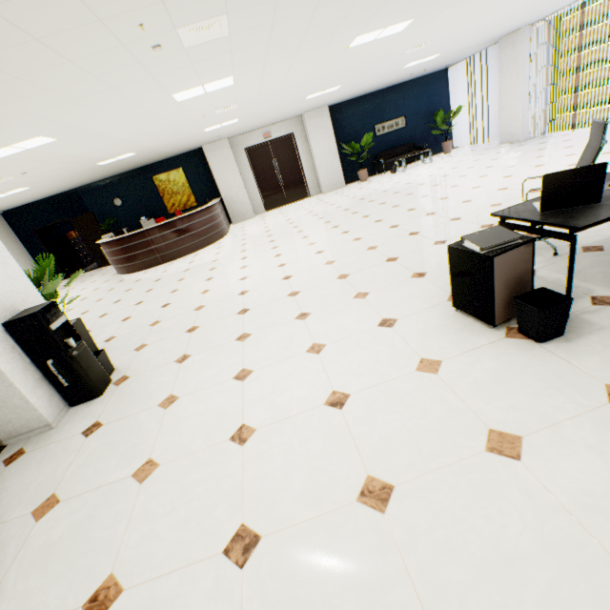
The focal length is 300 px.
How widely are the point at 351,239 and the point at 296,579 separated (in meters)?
5.20

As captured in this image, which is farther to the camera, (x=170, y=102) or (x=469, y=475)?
(x=170, y=102)

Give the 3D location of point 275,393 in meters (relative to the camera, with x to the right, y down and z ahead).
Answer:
(-0.25, 0.75, 2.58)

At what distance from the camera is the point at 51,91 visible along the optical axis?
326cm

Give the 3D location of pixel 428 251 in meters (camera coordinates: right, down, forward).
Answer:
(1.74, -0.76, 4.29)

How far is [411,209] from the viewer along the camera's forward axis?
21.5 ft

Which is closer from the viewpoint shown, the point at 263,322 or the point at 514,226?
the point at 514,226

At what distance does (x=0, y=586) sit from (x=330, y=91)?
1084cm

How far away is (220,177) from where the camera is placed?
39.0 feet

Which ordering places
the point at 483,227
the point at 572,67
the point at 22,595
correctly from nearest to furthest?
1. the point at 22,595
2. the point at 483,227
3. the point at 572,67

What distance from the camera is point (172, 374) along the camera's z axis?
3350 mm

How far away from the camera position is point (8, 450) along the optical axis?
2.98 m

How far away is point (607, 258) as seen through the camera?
9.50 feet

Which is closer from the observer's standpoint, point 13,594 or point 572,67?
point 13,594

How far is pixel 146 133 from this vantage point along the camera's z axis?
258 inches

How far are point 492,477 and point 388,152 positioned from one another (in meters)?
13.7

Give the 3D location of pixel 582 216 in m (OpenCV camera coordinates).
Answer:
(1.93, -0.61, 2.11)

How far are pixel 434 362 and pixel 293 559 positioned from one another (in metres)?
1.58

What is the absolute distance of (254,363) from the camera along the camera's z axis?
10.1 ft

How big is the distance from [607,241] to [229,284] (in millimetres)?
5150

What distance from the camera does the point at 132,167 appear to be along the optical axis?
11.0 meters

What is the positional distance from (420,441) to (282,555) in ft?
3.14

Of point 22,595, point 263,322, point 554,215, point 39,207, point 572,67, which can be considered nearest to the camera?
point 22,595
